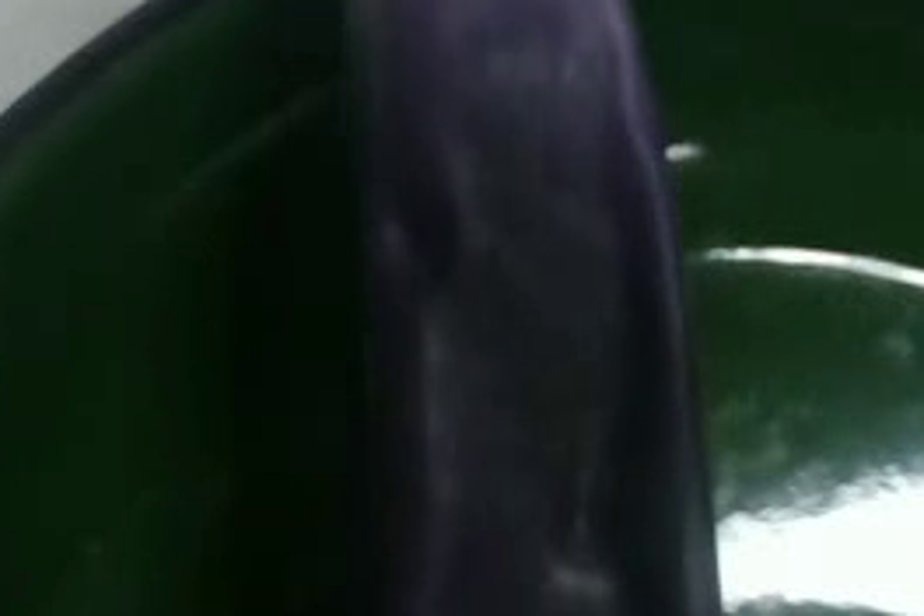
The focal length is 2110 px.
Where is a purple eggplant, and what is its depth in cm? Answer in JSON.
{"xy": [516, 145], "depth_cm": 18.6}
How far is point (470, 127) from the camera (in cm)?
18.7
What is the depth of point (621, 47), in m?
0.188
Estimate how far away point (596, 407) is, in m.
0.183
